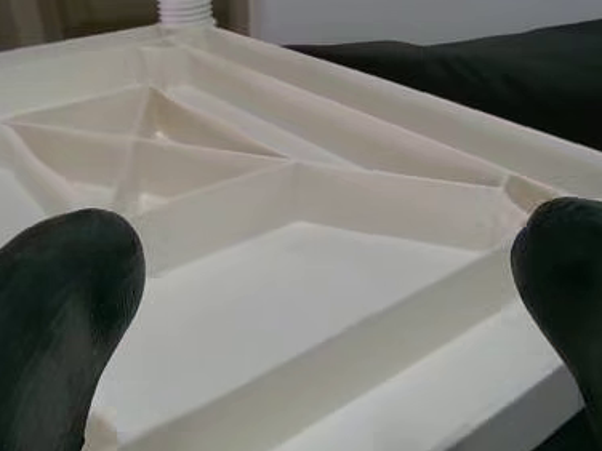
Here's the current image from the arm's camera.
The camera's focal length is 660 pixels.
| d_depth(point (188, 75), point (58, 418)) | 429 millimeters. |
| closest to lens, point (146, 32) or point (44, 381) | Point (44, 381). |
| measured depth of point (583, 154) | 295 millimeters. |
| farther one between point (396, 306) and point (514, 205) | Point (514, 205). |
